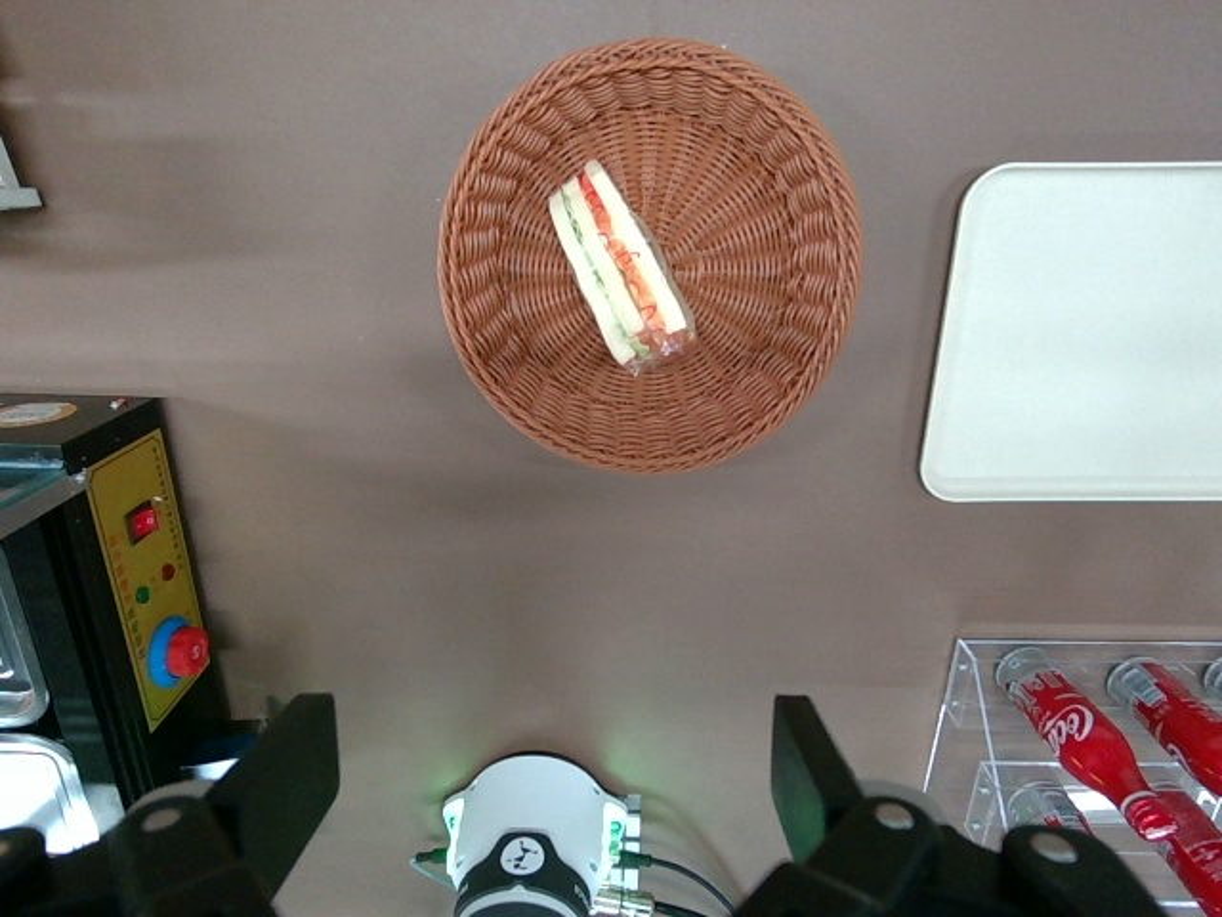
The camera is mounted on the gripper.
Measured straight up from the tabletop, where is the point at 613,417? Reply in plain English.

It's 21 mm up.

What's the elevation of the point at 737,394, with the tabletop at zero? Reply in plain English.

Its height is 25 mm.

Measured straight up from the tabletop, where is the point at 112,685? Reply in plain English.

Its height is 128 mm.

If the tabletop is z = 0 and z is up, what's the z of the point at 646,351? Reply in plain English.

It's 127 mm up.

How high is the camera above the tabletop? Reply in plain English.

It's 581 mm up.

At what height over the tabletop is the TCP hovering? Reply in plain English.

I'd estimate 449 mm.

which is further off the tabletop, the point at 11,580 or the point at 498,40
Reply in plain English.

It's the point at 11,580.

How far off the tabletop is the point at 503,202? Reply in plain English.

Its height is 20 mm.

